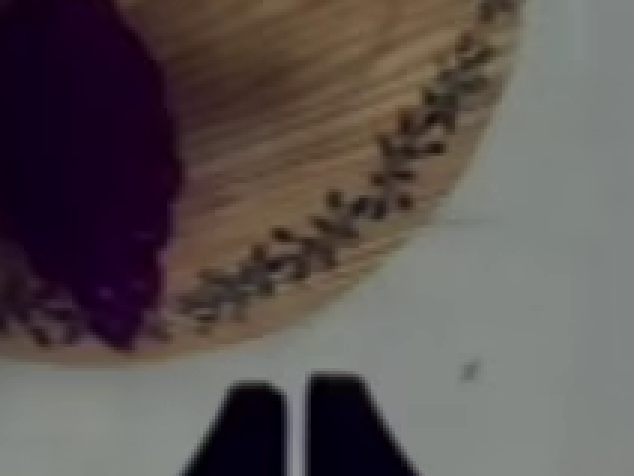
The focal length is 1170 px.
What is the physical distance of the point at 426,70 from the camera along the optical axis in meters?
0.405

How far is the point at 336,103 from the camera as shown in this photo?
0.399m

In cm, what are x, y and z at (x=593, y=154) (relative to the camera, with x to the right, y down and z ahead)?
(10.7, -3.2, 44.3)

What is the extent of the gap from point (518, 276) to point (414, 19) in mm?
108

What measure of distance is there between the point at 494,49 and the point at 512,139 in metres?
0.037

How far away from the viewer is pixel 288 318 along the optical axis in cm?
39.6

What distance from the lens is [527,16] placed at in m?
0.424

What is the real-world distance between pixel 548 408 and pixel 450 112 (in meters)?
0.129

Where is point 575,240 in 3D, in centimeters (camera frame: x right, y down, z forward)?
(10.1, 0.2, 44.6)

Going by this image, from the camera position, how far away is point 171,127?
0.352m

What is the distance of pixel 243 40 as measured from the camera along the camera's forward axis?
387mm

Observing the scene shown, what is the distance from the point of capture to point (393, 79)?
1.320 feet

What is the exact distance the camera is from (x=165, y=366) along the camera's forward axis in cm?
39.7

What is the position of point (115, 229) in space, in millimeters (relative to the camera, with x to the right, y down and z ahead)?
(-60, -2, 343)

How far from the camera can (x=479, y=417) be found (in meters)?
0.444

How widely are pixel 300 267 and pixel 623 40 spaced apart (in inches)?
6.23
